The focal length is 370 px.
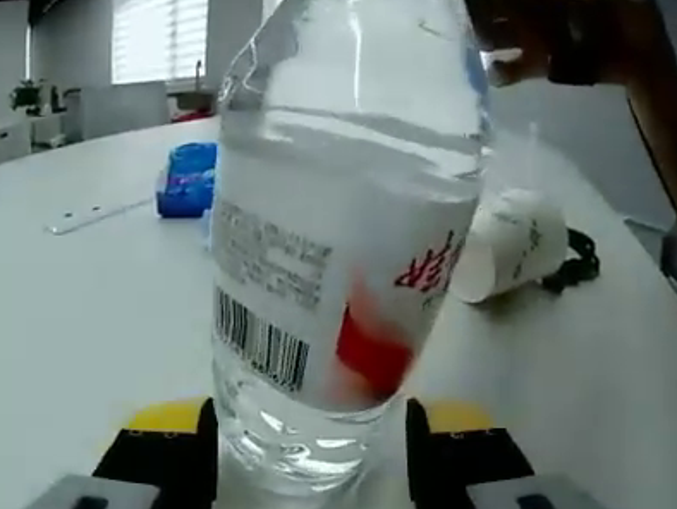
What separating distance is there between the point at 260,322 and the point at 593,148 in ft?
7.809

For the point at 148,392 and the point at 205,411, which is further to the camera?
the point at 148,392

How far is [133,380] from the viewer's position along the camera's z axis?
148 mm

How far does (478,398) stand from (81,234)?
34.3cm

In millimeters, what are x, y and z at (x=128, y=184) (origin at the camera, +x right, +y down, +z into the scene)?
(-279, -89, 419)

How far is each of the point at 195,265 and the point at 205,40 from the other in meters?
3.332

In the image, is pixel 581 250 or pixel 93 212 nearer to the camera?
pixel 581 250

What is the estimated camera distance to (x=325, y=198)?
61mm

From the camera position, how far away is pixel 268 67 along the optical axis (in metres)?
0.061

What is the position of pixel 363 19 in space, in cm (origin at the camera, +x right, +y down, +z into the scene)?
(0.5, -4.0, 5.3)

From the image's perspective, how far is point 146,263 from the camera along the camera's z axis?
245 millimetres

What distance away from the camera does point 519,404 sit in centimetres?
15.0

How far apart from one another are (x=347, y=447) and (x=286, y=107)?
91mm

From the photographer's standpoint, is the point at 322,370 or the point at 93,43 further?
the point at 93,43

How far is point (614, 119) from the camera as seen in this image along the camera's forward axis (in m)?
1.602

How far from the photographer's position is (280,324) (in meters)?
0.073

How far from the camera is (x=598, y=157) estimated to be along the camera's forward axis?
174.6 centimetres

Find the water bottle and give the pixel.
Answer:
(346,174)
